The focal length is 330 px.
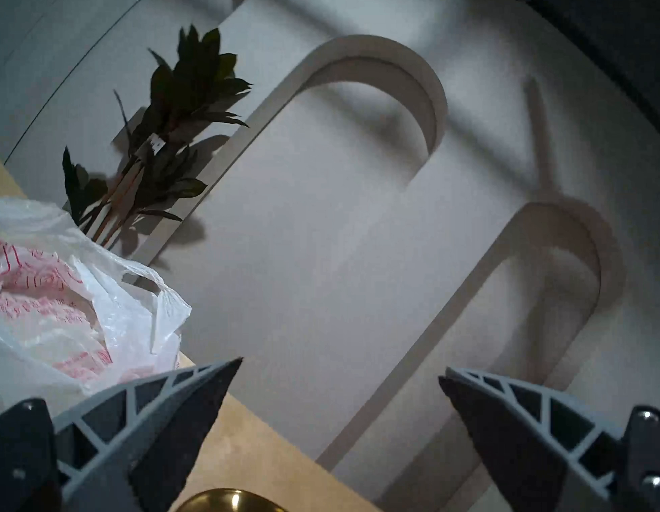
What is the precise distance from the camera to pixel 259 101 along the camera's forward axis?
5.189 feet

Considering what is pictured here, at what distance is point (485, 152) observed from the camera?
1.574 meters

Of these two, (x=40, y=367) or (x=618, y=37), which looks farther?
(x=618, y=37)

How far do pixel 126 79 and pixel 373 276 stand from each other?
5.946 ft

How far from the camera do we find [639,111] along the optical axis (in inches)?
63.85

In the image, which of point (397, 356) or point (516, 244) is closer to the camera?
point (397, 356)

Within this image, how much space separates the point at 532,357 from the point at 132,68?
9.315ft

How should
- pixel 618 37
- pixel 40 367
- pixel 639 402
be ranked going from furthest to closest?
pixel 618 37
pixel 639 402
pixel 40 367

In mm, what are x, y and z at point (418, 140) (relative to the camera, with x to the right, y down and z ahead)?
(483, -637, 1770)

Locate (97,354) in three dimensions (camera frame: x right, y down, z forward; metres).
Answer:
(-0.298, 0.124, 0.385)

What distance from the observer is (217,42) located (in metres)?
1.230

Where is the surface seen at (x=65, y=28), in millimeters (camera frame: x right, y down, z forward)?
(-1619, -1404, 1621)

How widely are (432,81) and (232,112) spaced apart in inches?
40.95

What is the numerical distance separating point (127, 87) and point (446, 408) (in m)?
2.547

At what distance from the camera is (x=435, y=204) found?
1551 mm

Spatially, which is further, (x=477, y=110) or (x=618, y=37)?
(x=618, y=37)

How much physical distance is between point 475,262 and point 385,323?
0.527m

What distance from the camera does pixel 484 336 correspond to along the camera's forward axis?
1.693 meters

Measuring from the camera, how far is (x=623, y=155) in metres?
1.592

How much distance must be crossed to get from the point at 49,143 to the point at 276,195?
1.467 m

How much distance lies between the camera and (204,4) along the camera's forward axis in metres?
1.805

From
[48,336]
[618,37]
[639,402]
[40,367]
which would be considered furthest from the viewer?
[618,37]

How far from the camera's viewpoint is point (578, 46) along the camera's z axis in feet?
5.428
